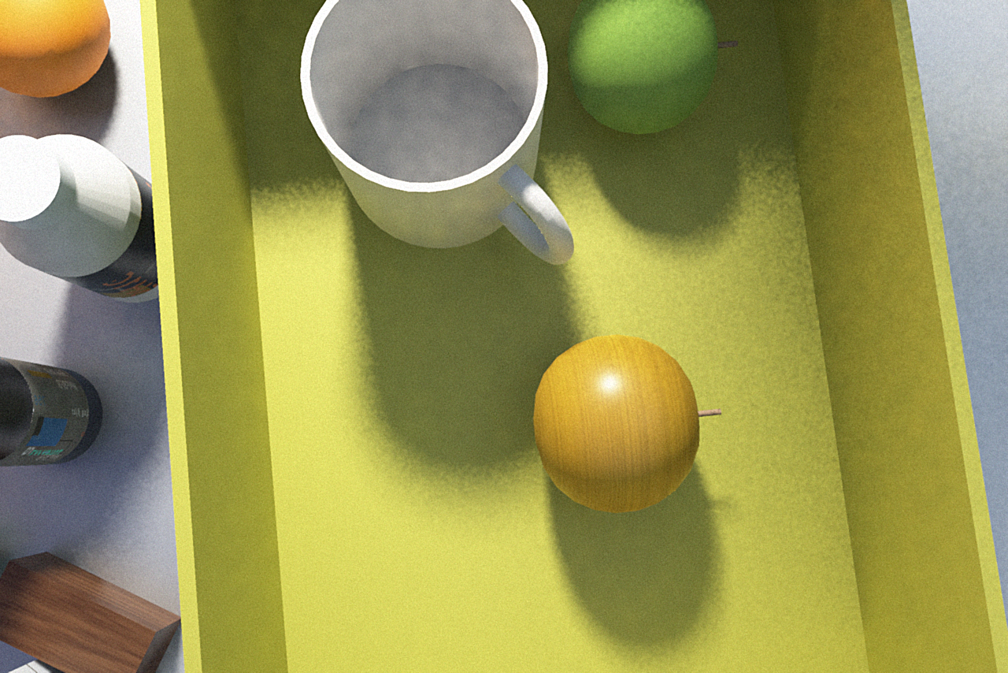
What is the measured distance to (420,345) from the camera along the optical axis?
436 mm

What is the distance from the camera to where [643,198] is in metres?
0.444

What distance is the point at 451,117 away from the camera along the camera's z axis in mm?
444

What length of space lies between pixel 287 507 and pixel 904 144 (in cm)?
28.7

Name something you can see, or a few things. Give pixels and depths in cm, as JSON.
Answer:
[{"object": "bottle", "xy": [79, 215], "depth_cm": 35.0}]

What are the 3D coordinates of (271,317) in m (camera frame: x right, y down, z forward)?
(-0.104, -0.009, 0.437)

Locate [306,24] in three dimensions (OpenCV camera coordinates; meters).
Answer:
(-0.092, -0.145, 0.453)

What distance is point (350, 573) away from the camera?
42.5 cm

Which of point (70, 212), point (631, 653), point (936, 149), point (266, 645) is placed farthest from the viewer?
point (936, 149)

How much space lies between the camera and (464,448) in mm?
431

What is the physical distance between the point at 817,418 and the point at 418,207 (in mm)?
203

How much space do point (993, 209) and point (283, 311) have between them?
0.327 meters

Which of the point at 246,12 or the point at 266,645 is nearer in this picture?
the point at 266,645

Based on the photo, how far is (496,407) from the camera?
0.433 m

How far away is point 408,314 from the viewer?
43.8 cm

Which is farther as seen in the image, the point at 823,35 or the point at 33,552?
the point at 33,552

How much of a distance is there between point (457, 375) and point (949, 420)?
20.2 centimetres

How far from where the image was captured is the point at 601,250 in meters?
0.441
